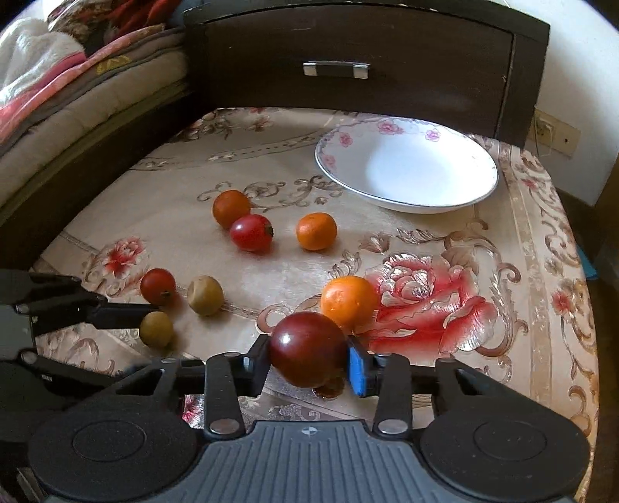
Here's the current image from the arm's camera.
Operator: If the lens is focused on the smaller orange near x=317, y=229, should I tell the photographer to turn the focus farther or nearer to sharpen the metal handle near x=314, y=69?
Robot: farther
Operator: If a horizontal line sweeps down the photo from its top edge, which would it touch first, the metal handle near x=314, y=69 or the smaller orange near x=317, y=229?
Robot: the metal handle
